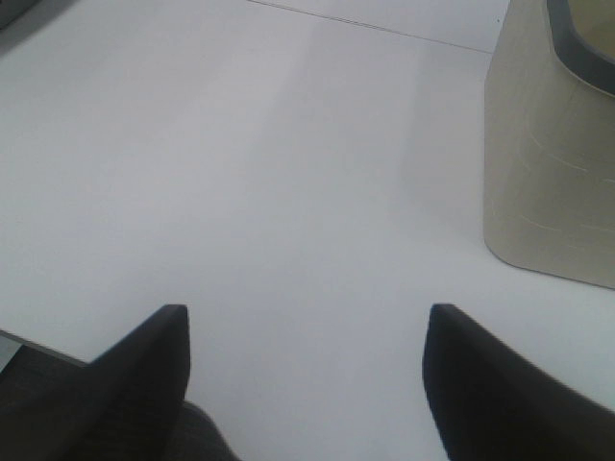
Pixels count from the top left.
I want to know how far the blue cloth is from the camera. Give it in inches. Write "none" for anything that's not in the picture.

none

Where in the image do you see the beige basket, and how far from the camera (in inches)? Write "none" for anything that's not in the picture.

[553, 162], 13.4 inches

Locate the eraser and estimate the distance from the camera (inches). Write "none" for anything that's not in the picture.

none

